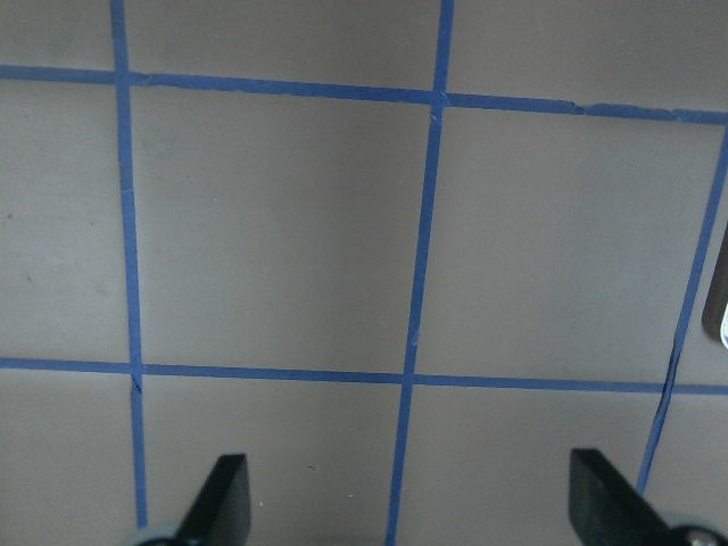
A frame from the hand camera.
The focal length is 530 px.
**Question:** distance from camera to pixel <510, 105>? Roughly is fine. Write numbers in words.
**Answer:** four hundred ten millimetres

**Question:** distance from camera to pixel <529, 25>? Roughly is fine. Write numbers in words.
**Answer:** three hundred ninety-four millimetres

**Question:** distance from camera to pixel <238, 520>? Roughly is fine. Write numbers in words.
**Answer:** one hundred thirty-three millimetres

**Question:** distance from camera to pixel <692, 361>? Roughly is fine. Write numbers in words.
**Answer:** four hundred eighty millimetres

**Question:** distance from camera to pixel <692, 435>? Roughly is fine. Write numbers in words.
**Answer:** five hundred three millimetres

**Question:** distance from camera to pixel <655, 132>? Roughly is fine. Write numbers in words.
**Answer:** four hundred twenty millimetres

